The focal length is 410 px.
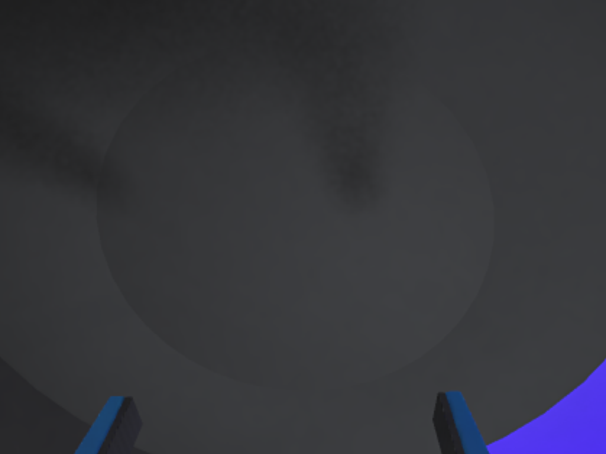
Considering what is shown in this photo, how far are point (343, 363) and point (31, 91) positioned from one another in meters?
0.158

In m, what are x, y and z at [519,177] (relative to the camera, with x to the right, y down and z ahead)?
(0.075, -0.017, 0.142)

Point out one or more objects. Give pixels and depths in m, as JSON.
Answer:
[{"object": "plate", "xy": [294, 168], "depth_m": 0.149}]

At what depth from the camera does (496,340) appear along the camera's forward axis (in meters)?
0.172

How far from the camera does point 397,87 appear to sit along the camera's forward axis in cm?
13.5

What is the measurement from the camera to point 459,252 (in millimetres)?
160

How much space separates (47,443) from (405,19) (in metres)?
0.456

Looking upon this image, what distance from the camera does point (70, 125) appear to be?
144mm

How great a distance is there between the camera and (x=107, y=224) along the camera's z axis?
0.165 meters

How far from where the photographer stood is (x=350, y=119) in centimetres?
14.0

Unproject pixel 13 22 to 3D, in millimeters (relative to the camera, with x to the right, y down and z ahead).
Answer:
(-80, -56, 126)

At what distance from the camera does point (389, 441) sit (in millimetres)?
200

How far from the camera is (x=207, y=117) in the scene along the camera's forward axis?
14.4cm
